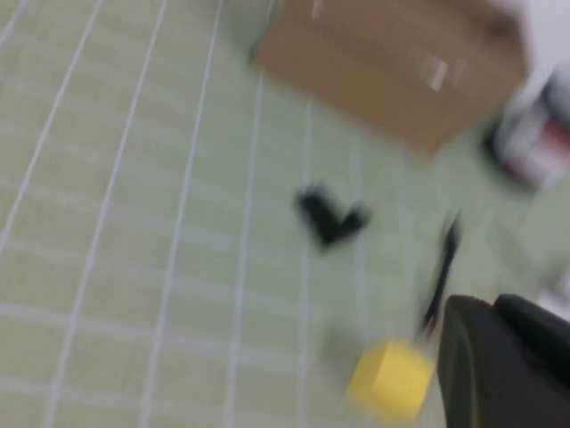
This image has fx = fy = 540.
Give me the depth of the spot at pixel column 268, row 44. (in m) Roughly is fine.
It's about 0.46 meters away.

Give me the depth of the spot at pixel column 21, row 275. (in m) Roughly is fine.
It's about 0.31 meters away.

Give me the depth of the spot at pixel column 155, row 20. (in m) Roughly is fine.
It's about 0.46 meters away.

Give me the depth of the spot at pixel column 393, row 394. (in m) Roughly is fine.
It's about 0.34 meters away.

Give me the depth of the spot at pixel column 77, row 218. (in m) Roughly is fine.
It's about 0.34 meters away.

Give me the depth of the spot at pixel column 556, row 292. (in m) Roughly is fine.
It's about 0.50 meters away.

